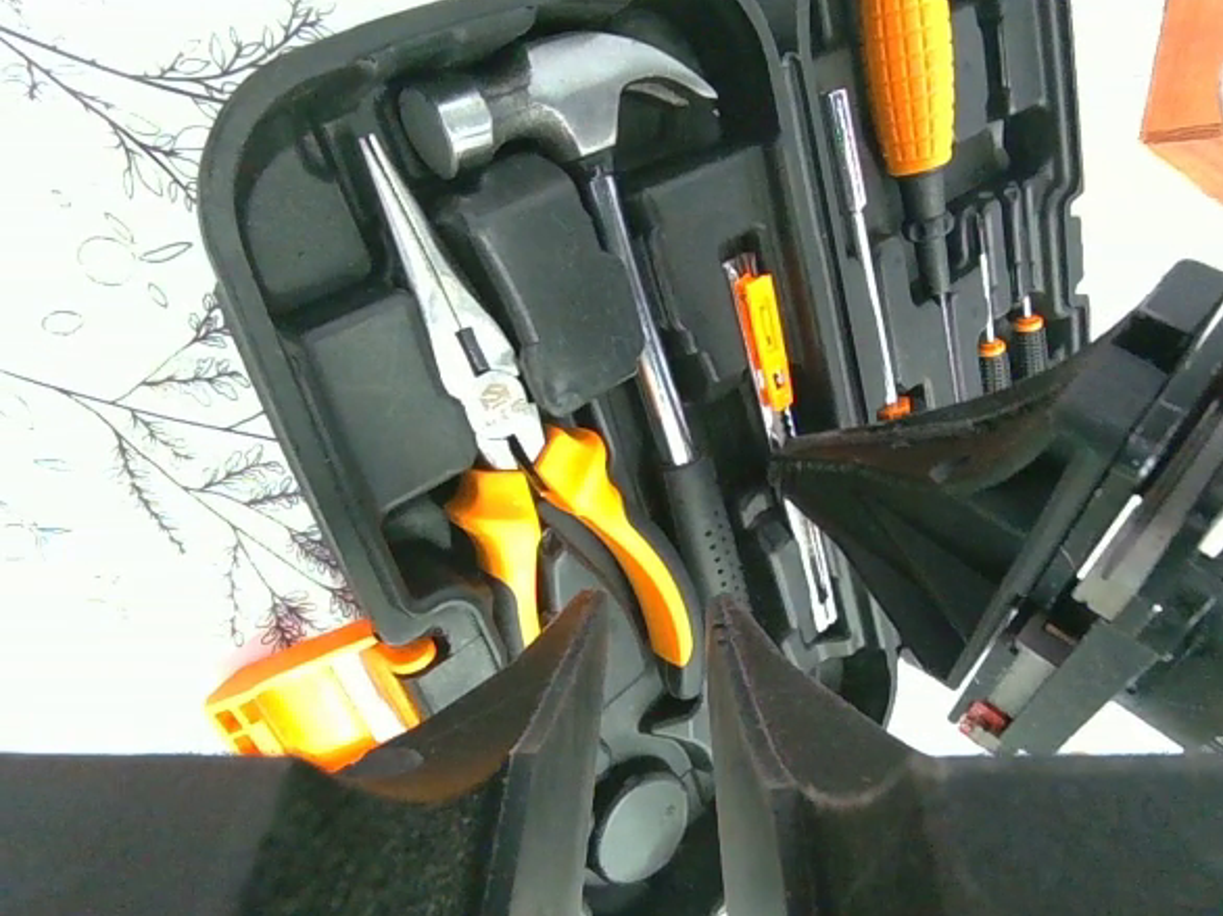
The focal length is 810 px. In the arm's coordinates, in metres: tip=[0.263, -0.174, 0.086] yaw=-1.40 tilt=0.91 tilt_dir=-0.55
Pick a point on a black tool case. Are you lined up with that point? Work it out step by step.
Black tool case: pixel (735, 176)
Spot straight below the gripper: (525, 551)
Offset right in the picture: about 0.061 m
Offset up in the picture: about 0.086 m
Picture right, in the arm's axes = (cos(yaw), sin(yaw)) = (cos(-1.40), sin(-1.40)) = (0.170, -0.985)
Picture up, in the arm's axes = (-sin(yaw), cos(yaw)) = (0.985, 0.170)
Move = offset right * picture right + offset up * picture up = 0.061 * (0.170, -0.985) + 0.086 * (0.985, 0.170) = (0.095, -0.045) m
Goal = tip + move = (0.263, -0.174) + (0.095, -0.045) = (0.358, -0.219) m
Distance to move = sqrt(0.095^2 + (-0.045)^2) = 0.105 m
Lined up (within 0.02 m)? 0.105 >= 0.02, so no
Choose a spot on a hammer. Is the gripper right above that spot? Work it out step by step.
Hammer: pixel (554, 92)
Spot straight below the gripper: (525, 551)
Offset right in the picture: about 0.011 m
Offset up in the picture: about 0.097 m
Picture right, in the arm's axes = (cos(yaw), sin(yaw)) = (cos(-1.40), sin(-1.40)) = (0.170, -0.985)
Picture up, in the arm's axes = (-sin(yaw), cos(yaw)) = (0.985, 0.170)
Move = offset right * picture right + offset up * picture up = 0.011 * (0.170, -0.985) + 0.097 * (0.985, 0.170) = (0.097, 0.006) m
Goal = tip + move = (0.263, -0.174) + (0.097, 0.006) = (0.360, -0.168) m
Distance to move = sqrt(0.097^2 + 0.006^2) = 0.097 m
Lined up (within 0.02 m)? 0.097 >= 0.02, so no
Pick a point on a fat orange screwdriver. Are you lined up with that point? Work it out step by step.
Fat orange screwdriver: pixel (906, 26)
Spot straight below the gripper: (525, 551)
Offset right in the picture: about 0.124 m
Offset up in the picture: about 0.131 m
Picture right, in the arm's axes = (cos(yaw), sin(yaw)) = (cos(-1.40), sin(-1.40)) = (0.170, -0.985)
Picture up, in the arm's axes = (-sin(yaw), cos(yaw)) = (0.985, 0.170)
Move = offset right * picture right + offset up * picture up = 0.124 * (0.170, -0.985) + 0.131 * (0.985, 0.170) = (0.150, -0.100) m
Goal = tip + move = (0.263, -0.174) + (0.150, -0.100) = (0.413, -0.274) m
Distance to move = sqrt(0.150^2 + (-0.100)^2) = 0.180 m
Lined up (within 0.02 m)? 0.180 >= 0.02, so no
